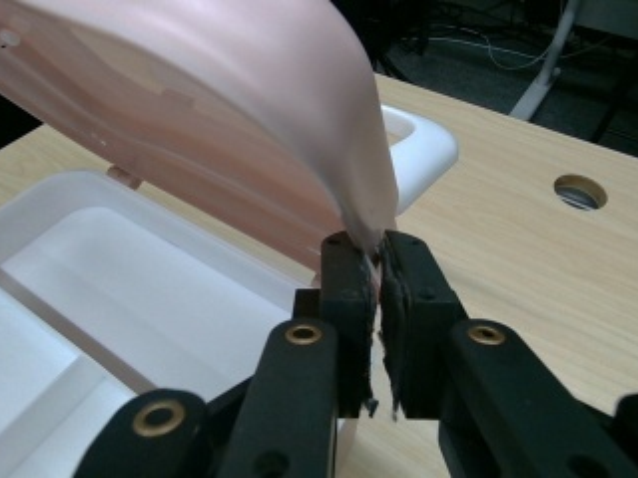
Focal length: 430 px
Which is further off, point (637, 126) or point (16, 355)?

Point (637, 126).

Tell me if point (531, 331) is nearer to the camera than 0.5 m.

Yes.

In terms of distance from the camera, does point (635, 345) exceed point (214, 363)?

Yes.

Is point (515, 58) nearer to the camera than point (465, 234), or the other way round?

Point (465, 234).

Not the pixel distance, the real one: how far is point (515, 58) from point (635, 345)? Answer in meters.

Approximately 1.698 m.

